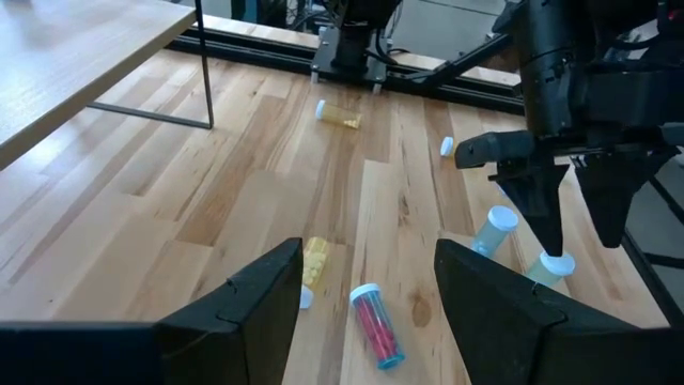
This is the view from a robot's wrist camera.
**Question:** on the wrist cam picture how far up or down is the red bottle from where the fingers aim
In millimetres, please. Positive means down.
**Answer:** 133

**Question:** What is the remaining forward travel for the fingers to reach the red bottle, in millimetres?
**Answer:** 126

